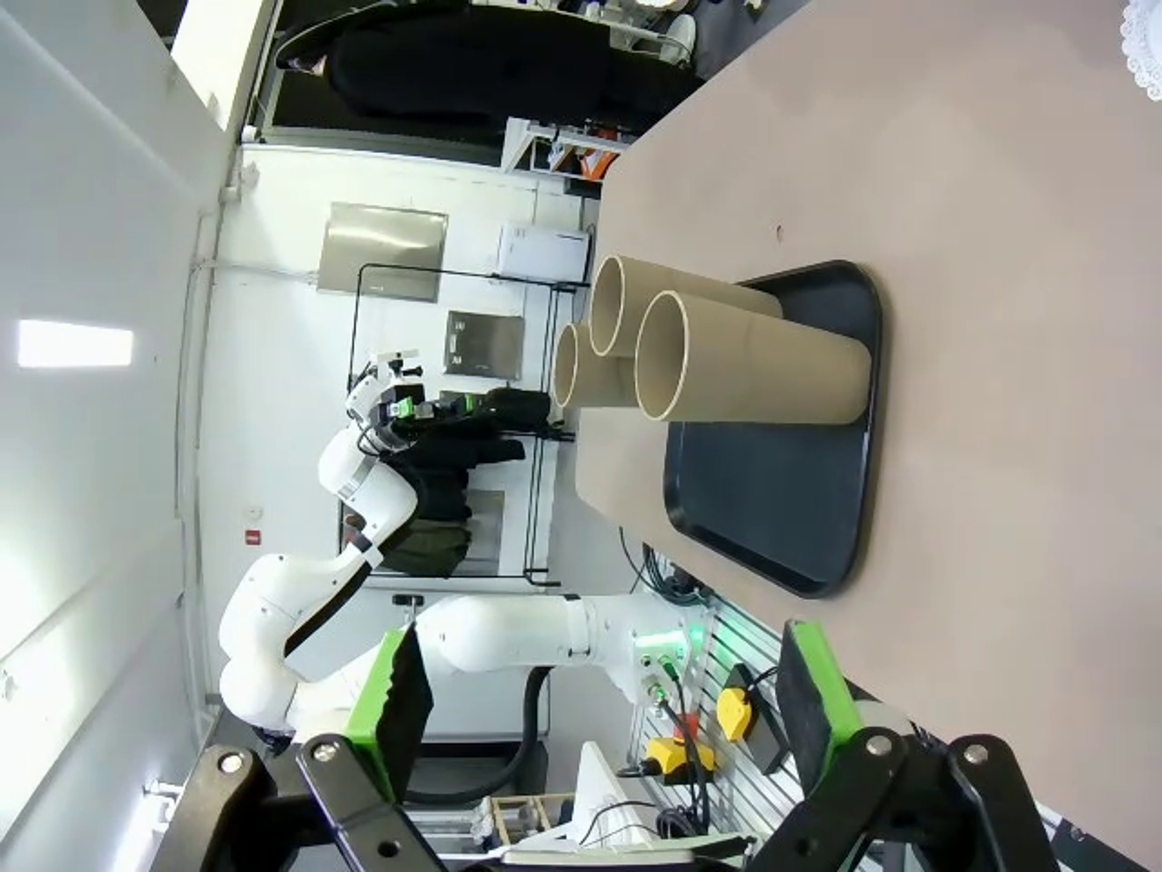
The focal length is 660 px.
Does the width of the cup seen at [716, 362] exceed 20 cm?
No

